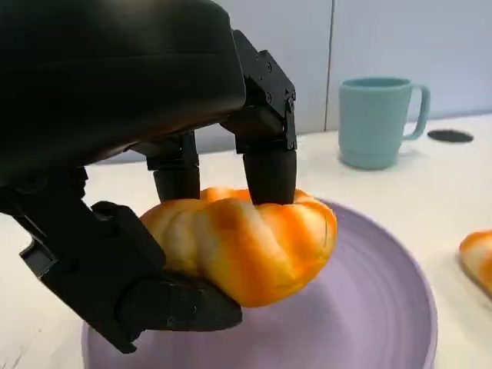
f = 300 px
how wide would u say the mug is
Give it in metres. 0.102 meters
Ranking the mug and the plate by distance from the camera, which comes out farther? the mug
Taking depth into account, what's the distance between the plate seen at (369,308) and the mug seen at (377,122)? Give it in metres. 0.211 meters
